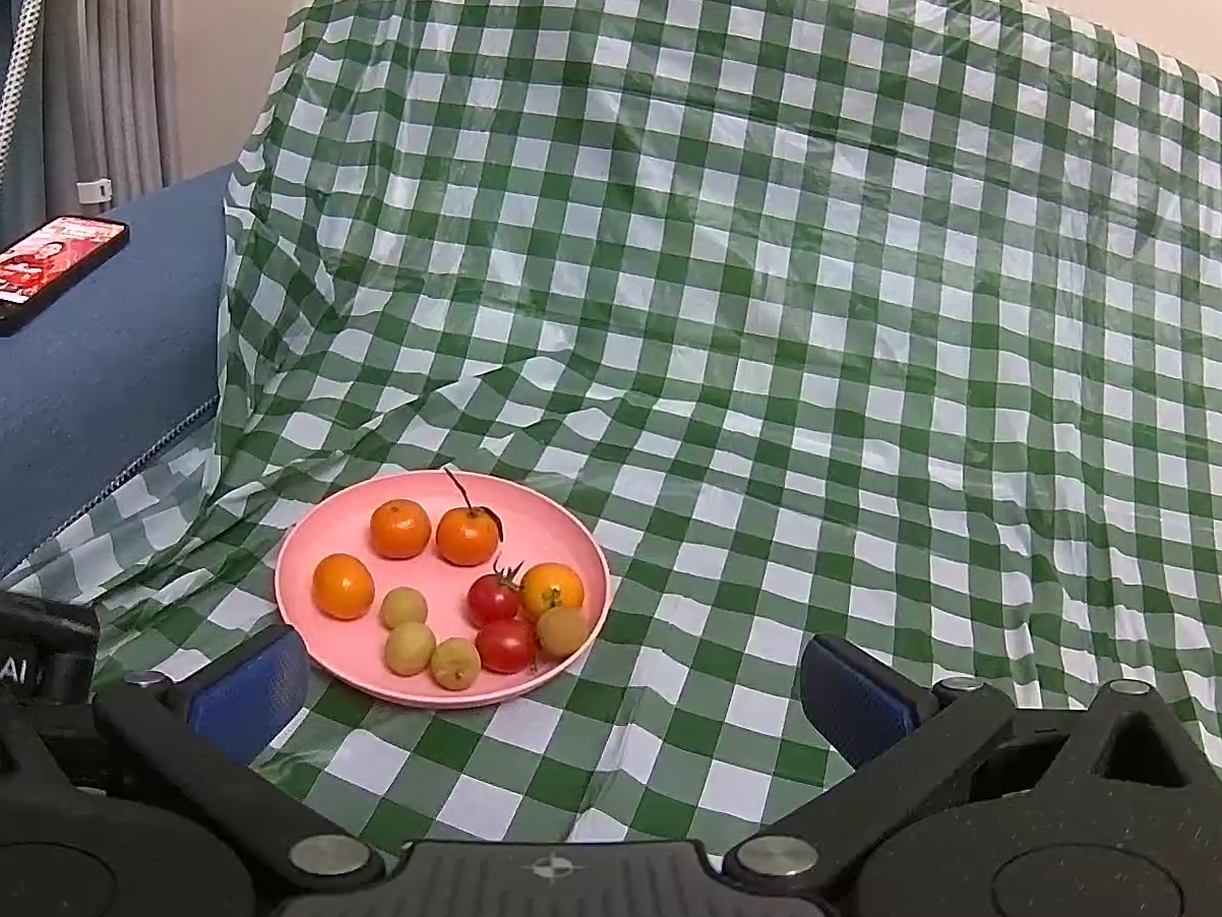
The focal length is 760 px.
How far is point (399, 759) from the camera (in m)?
0.353
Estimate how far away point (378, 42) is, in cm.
67.9
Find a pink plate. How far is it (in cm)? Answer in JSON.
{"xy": [543, 530], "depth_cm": 49.5}
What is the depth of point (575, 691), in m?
0.401
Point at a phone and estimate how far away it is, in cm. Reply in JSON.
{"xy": [1, 296], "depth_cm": 37.9}
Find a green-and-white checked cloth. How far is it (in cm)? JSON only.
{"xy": [910, 314], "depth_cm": 63.7}
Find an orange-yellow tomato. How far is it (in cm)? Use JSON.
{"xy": [346, 590], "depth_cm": 41.5}
